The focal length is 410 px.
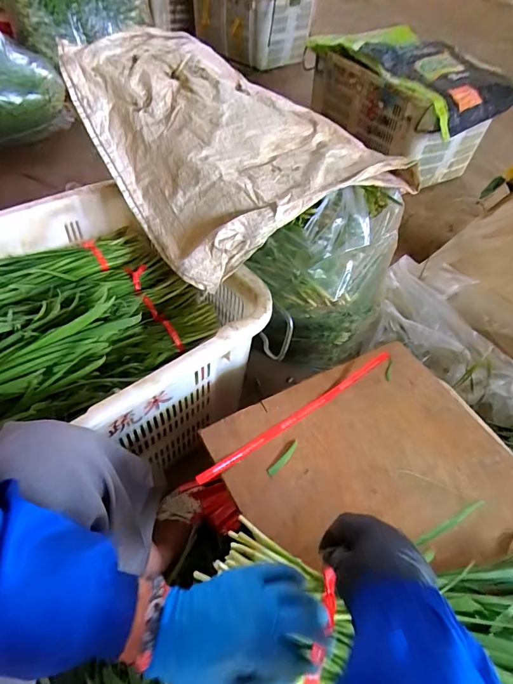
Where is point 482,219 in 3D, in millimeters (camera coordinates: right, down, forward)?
(546, -296, 999)

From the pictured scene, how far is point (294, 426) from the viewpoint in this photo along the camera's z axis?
0.567m

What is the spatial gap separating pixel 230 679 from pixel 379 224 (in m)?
0.618

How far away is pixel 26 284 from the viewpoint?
69.7 centimetres

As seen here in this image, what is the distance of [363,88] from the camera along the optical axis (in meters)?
1.387

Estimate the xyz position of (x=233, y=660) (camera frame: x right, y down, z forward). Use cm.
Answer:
(-1.6, 23.2, 30.1)

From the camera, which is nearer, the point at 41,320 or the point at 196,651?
the point at 196,651

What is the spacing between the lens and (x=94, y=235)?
83.3cm

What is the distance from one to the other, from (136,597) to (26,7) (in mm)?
1772

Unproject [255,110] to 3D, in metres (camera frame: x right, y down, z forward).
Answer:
(-0.002, -0.370, 0.660)

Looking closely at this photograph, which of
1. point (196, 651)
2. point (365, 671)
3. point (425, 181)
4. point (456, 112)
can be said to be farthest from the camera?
point (425, 181)

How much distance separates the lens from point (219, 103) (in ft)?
2.160

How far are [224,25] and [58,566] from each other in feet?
7.831

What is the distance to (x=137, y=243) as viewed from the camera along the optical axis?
0.837m

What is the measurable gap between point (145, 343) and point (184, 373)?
136mm

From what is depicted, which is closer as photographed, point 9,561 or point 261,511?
point 9,561

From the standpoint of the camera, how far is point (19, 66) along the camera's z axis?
4.553ft

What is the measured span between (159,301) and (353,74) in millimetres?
1126

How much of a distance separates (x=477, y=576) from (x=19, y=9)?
195.5 cm

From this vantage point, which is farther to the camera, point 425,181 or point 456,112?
point 425,181

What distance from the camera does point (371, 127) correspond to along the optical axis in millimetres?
1376

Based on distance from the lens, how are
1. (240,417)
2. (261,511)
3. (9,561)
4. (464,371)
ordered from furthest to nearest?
(464,371), (240,417), (261,511), (9,561)

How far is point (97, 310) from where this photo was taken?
0.609 metres
